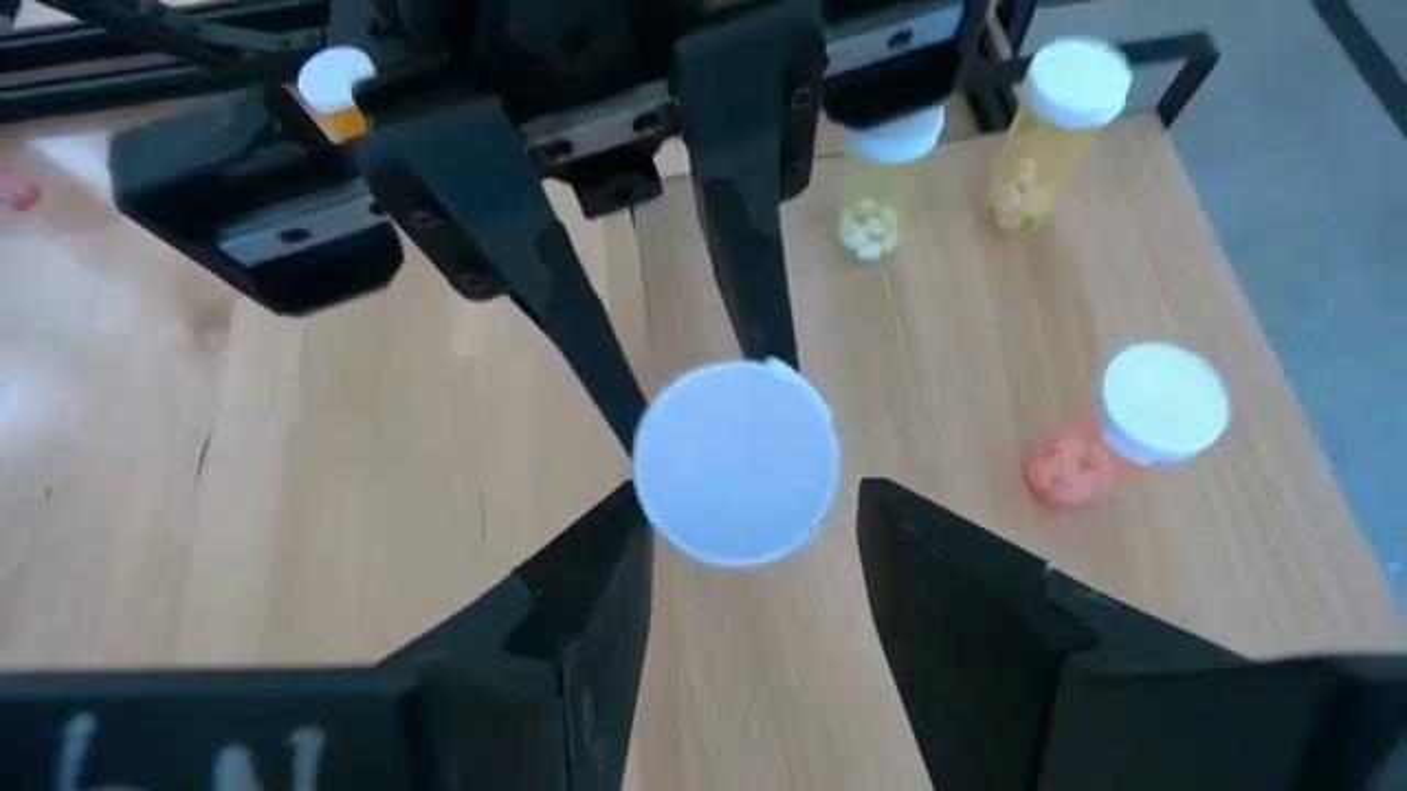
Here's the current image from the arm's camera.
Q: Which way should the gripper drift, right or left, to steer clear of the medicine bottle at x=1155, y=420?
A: left
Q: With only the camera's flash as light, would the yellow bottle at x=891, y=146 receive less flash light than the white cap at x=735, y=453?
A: yes
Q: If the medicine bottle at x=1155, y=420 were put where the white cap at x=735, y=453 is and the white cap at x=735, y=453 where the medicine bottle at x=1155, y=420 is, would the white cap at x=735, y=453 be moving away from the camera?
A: yes
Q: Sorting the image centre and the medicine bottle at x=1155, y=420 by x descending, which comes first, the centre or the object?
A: the object
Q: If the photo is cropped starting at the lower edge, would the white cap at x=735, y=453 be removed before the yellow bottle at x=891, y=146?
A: yes
